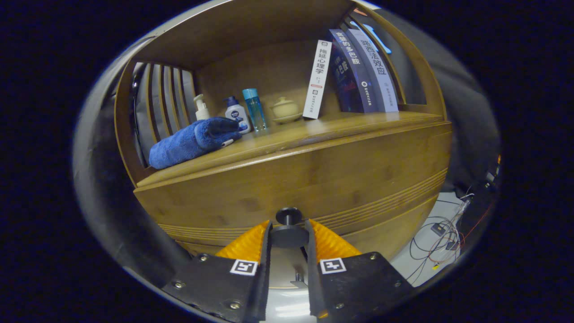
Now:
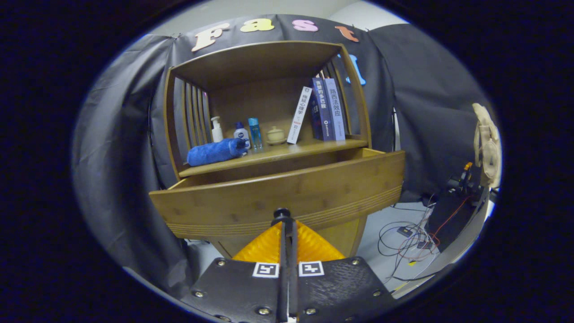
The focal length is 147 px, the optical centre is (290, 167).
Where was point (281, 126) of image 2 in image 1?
[294, 96]
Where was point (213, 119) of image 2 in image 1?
[196, 99]
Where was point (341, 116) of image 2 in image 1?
[387, 76]
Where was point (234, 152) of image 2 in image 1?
[204, 141]
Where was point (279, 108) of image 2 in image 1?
[289, 75]
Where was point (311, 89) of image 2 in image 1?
[331, 43]
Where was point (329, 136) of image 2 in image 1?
[372, 106]
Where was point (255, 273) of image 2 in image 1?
on the gripper
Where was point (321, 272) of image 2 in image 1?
on the gripper
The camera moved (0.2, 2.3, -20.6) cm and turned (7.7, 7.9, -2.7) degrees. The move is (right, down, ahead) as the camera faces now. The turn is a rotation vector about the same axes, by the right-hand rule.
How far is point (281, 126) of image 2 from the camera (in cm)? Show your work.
Match in image 1: (294, 96)
Lens distortion: too large to triangulate
Depth ~ 66.7 cm
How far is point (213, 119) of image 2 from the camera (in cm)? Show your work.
Match in image 1: (196, 99)
Lens distortion: too large to triangulate
Depth ~ 52.5 cm
